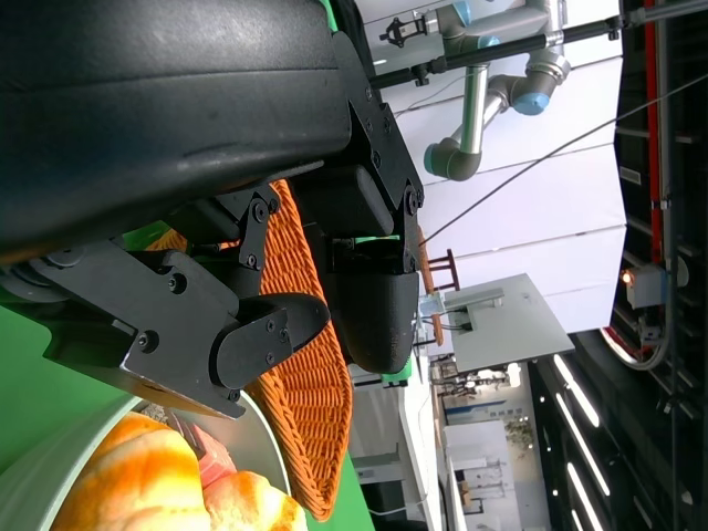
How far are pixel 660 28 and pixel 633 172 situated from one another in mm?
1461

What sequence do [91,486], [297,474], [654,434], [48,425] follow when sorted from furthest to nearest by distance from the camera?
[654,434]
[297,474]
[48,425]
[91,486]

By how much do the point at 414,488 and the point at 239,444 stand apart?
3.621 ft

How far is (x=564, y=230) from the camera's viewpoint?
6.420ft

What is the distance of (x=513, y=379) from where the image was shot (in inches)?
180.56

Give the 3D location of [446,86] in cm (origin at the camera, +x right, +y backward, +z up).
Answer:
(32.9, -167.6, 69.9)

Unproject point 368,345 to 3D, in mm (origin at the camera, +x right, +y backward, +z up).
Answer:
(2, -135, -25)

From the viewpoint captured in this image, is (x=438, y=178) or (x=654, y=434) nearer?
(x=438, y=178)

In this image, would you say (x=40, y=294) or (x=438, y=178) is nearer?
(x=40, y=294)

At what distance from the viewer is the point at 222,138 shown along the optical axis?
0.068 metres

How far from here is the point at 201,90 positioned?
64 millimetres

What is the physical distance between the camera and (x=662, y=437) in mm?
3980

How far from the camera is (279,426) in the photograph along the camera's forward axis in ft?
0.993

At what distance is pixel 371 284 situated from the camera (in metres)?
0.129

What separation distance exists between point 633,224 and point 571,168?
2.771 metres

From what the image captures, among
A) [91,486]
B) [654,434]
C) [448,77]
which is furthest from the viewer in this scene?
[654,434]

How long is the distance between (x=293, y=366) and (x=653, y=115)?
12.087 ft

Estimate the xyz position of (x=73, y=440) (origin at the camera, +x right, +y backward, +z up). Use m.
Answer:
(-0.102, -0.152, -0.062)

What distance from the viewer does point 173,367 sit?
8.2 centimetres

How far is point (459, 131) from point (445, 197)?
45.7 cm

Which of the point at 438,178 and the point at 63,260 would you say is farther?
the point at 438,178

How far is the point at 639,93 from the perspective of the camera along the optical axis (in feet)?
11.498

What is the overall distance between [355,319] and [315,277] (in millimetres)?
342
